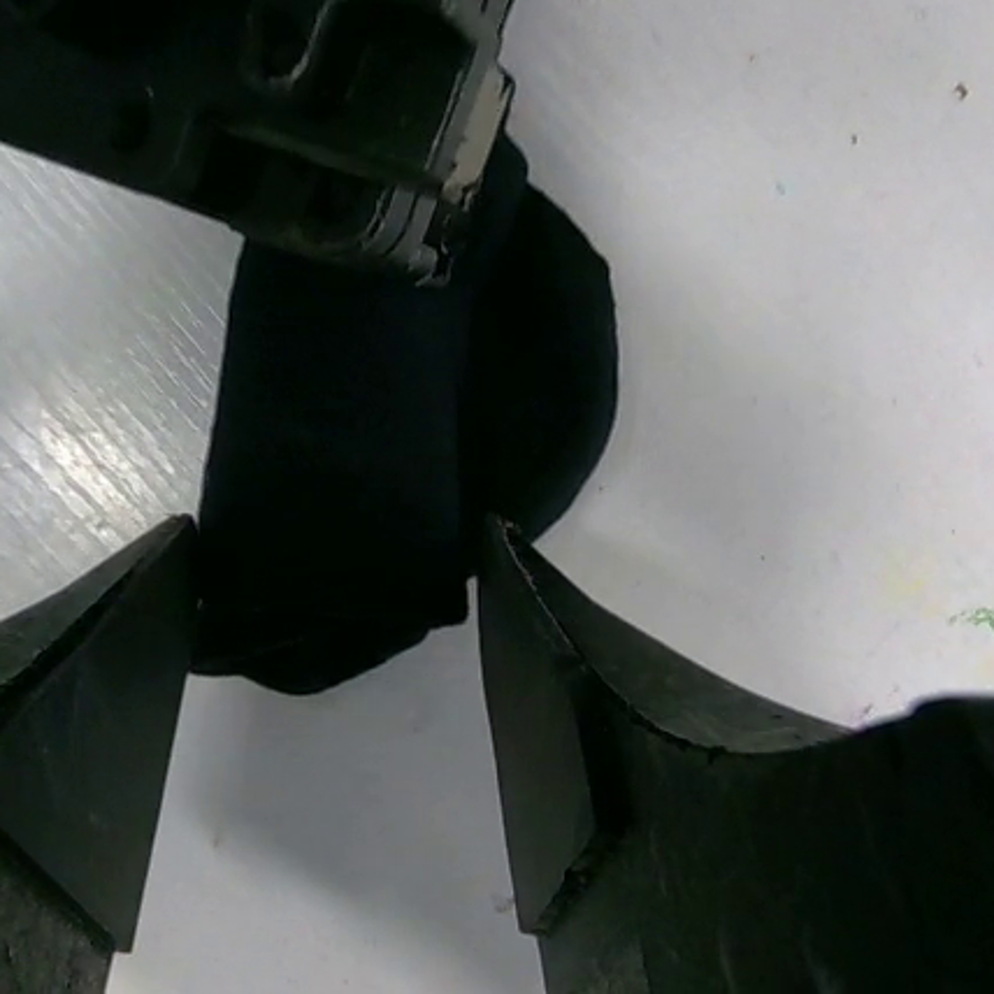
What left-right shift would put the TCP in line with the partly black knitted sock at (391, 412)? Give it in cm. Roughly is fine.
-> 1 centimeter to the right
